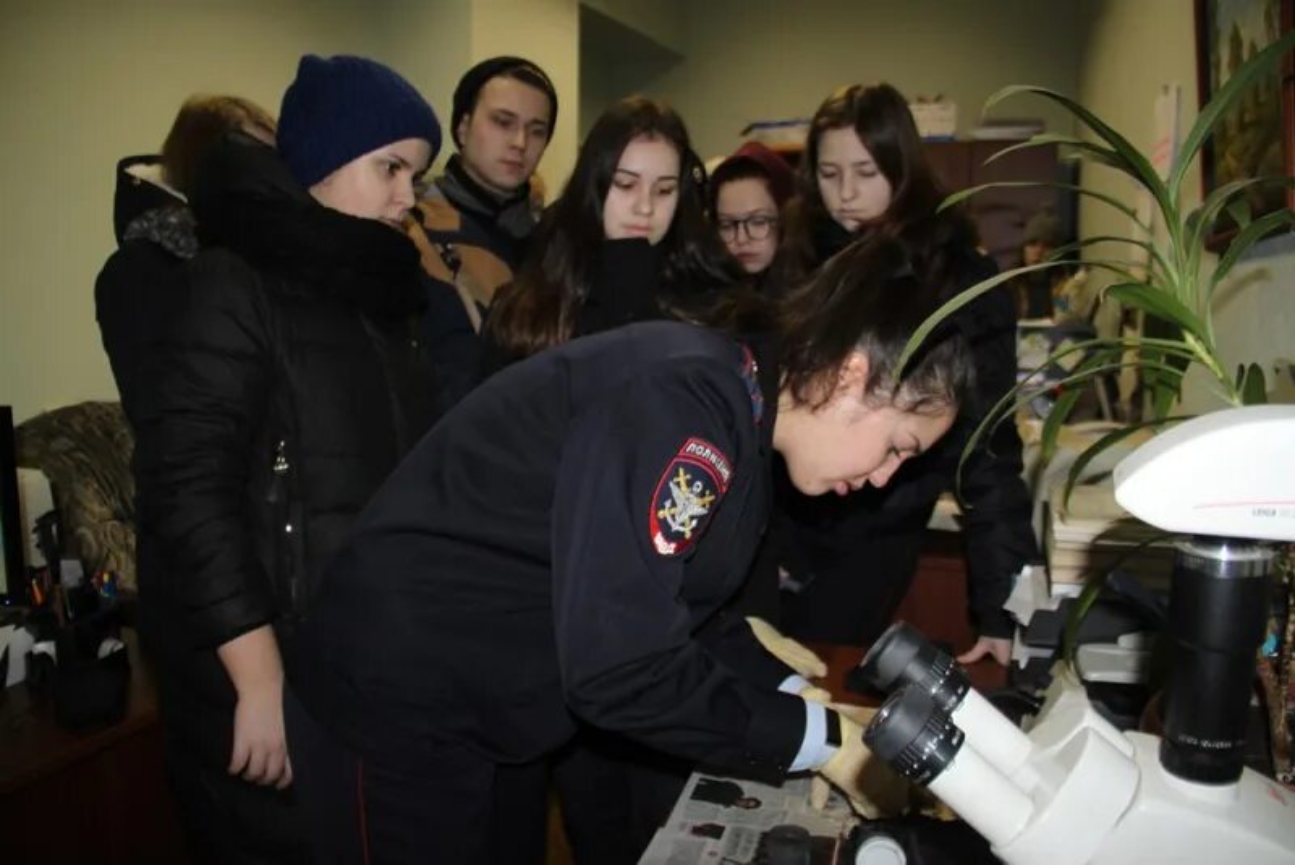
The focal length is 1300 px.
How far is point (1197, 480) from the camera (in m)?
1.01
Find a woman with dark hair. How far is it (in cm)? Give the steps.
Position in the image: (895, 517)
Endpoints: (876, 85), (963, 658)
Span in the image = √((963 - 876)² + (658 - 85)²) = 580 px
Real span ≈ 95.7 cm
Distance = focal length · real span / span in the image = 1300 · 95.7 / 580 = 214.5 cm
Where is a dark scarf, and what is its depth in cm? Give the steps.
Position in the image: (303, 234)
Endpoints: (201, 174), (423, 305)
Span in the image = √((423 - 201)² + (305 - 174)²) = 258 px
Real span ≈ 34.7 cm
Distance = focal length · real span / span in the image = 1300 · 34.7 / 258 = 174.8 cm
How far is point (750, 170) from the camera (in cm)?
271.2
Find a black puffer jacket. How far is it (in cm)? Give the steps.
Position in the image: (267, 417)
Endpoints: (195, 742), (316, 203)
Span in the image = √((316 - 195)² + (742 - 203)²) = 552 px
Real span ≈ 71.6 cm
Distance = focal length · real span / span in the image = 1300 · 71.6 / 552 = 168.6 cm
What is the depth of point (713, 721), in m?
1.32
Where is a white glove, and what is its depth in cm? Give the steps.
Position in the image: (863, 770)
Endpoints: (832, 705), (886, 815)
Span in the image = √((886 - 832)² + (815 - 705)²) = 123 px
Real span ≈ 13.2 cm
Distance = focal length · real span / span in the image = 1300 · 13.2 / 123 = 139.5 cm
